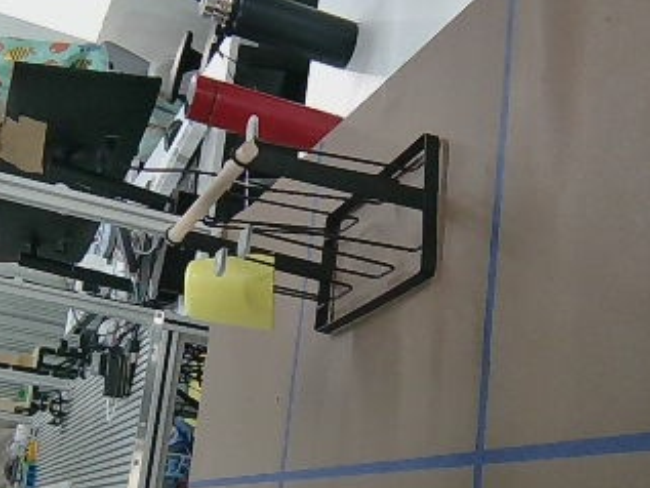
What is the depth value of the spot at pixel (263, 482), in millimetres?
Roughly 1072mm

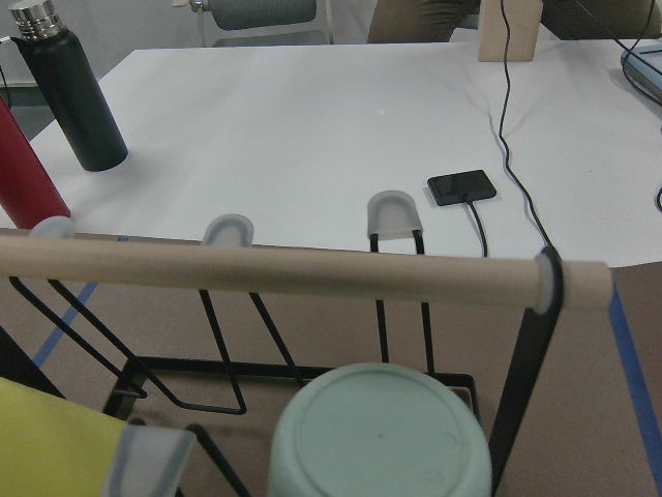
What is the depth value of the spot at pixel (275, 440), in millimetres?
Roughly 130mm

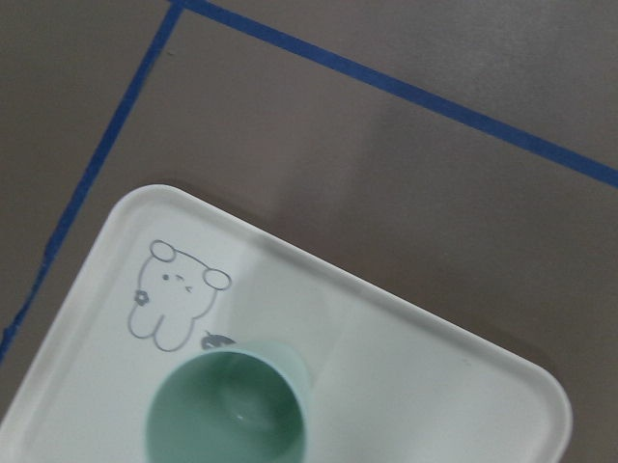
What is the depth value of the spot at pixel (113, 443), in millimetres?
Roughly 287mm

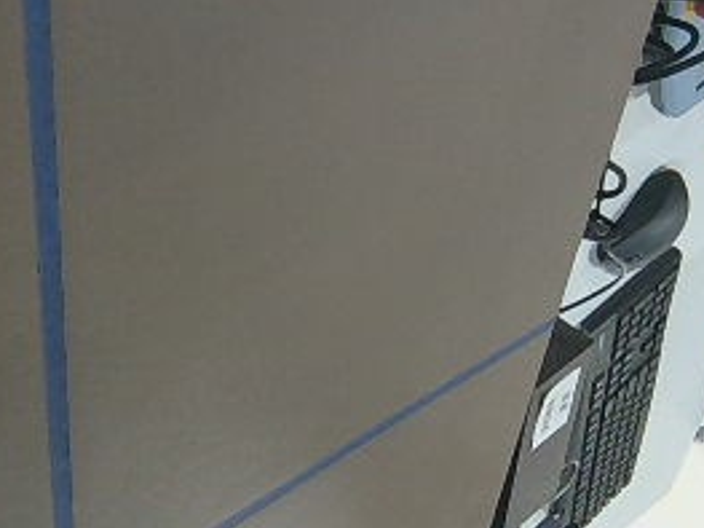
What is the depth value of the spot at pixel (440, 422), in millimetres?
Roughly 807mm

